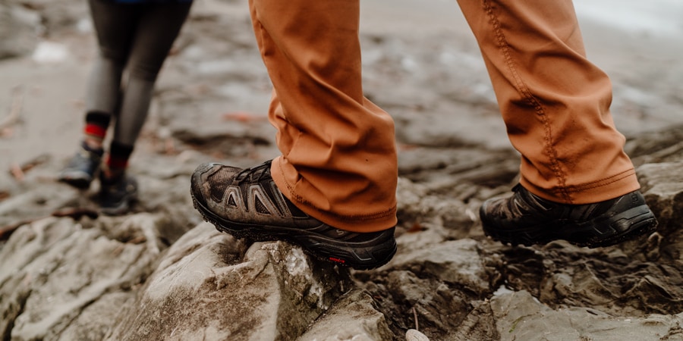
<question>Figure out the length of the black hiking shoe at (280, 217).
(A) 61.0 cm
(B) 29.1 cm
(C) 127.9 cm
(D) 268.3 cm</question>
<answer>(B)</answer>
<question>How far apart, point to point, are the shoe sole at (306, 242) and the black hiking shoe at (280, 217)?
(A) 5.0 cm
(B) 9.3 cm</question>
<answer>(A)</answer>
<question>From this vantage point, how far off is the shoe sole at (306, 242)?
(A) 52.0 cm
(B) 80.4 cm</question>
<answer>(B)</answer>
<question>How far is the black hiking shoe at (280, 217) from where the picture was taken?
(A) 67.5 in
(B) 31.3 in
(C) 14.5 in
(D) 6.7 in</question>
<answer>(B)</answer>
